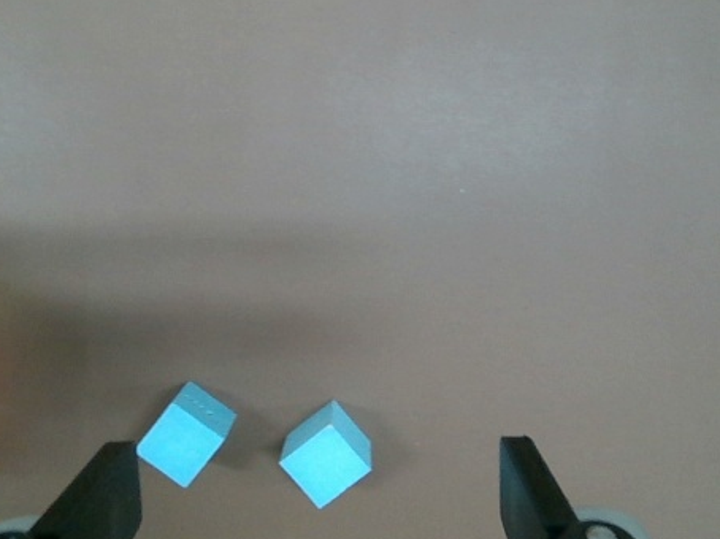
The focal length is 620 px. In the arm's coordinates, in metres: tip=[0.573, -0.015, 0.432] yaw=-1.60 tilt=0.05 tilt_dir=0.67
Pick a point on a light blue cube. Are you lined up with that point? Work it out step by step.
Light blue cube: pixel (329, 454)
Going straight down, the gripper lands at: (359, 248)
Gap right in the picture ≈ -0.029 m
Gap up in the picture ≈ -0.182 m
Picture right, in the arm's axes = (cos(yaw), sin(yaw)) = (cos(-1.60), sin(-1.60)) = (-0.029, -1.000)
Picture up, in the arm's axes = (-sin(yaw), cos(yaw)) = (1.000, -0.029)
Move = gap right × picture right + gap up × picture up = -0.029 × (-0.029, -1.000) + (-0.182) × (1.000, -0.029) = (-0.181, 0.034) m
Target = tip + move = (0.573, -0.015) + (-0.181, 0.034) = (0.392, 0.019) m
Distance to move = √((-0.181)² + 0.034²) = 0.184 m
Lined up (within 0.02 m)? 0.184 ≥ 0.02, so no
